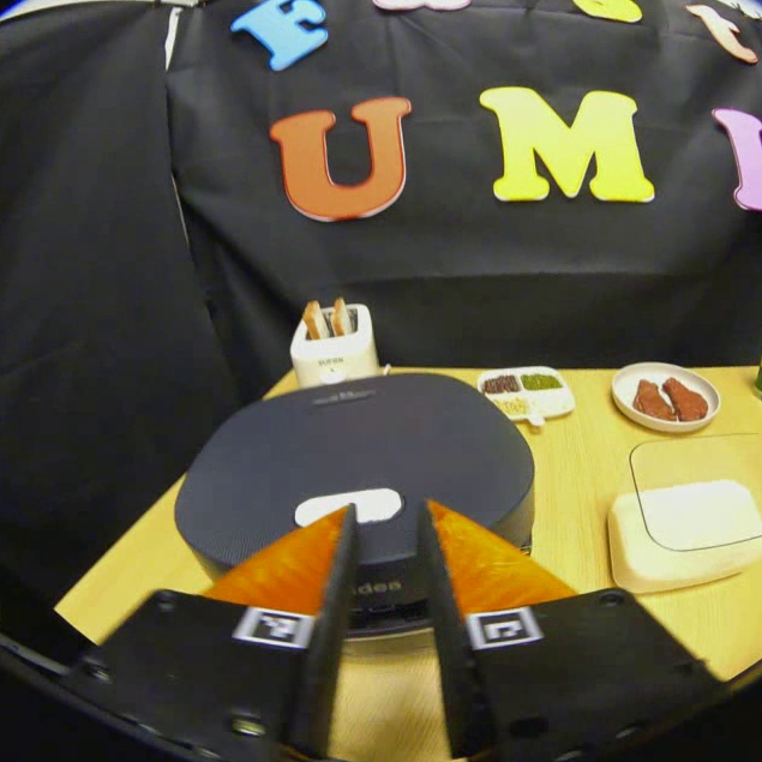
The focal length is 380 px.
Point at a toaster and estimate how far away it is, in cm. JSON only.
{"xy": [334, 349], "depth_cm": 55.9}
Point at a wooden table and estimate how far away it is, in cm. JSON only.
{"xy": [574, 493], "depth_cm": 42.9}
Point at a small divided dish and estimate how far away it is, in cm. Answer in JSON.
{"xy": [526, 390], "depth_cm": 66.0}
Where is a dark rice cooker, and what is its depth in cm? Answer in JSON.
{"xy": [358, 431], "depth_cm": 24.8}
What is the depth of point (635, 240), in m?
0.699
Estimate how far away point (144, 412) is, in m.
0.793
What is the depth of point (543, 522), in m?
0.394
